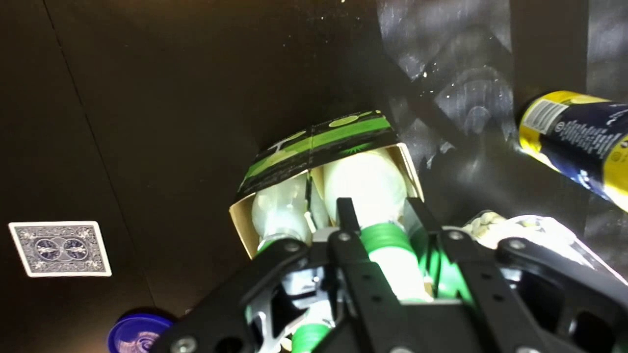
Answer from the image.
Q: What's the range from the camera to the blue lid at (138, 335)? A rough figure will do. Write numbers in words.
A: Sixteen inches.
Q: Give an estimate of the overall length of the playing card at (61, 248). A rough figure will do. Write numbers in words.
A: Four inches.
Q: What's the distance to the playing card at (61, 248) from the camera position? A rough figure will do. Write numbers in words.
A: Fourteen inches.
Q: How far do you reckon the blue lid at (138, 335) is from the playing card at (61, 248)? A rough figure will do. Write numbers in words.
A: Five inches.
